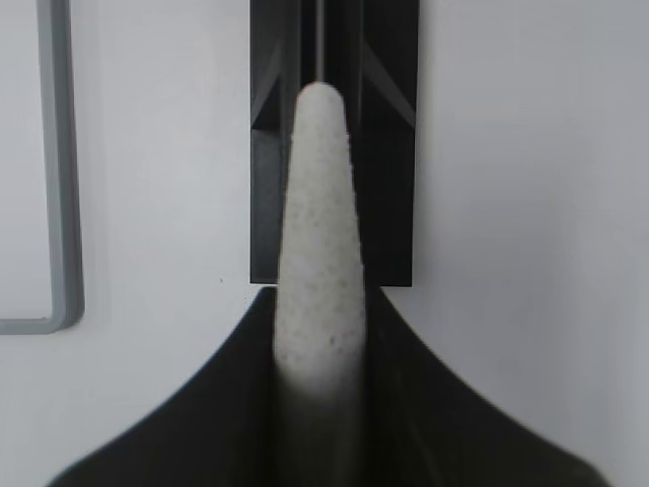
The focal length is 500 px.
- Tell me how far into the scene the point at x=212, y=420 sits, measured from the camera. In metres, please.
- Approximately 0.069 metres.
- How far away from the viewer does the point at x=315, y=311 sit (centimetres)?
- Approximately 9.4 centimetres.
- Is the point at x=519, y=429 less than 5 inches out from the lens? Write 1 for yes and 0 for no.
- 1
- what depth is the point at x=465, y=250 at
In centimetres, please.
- The depth is 24.4 centimetres.
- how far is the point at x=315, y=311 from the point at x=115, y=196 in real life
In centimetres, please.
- They're about 18.5 centimetres apart.
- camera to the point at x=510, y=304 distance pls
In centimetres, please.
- The camera is 24.5 centimetres from the point at x=510, y=304.
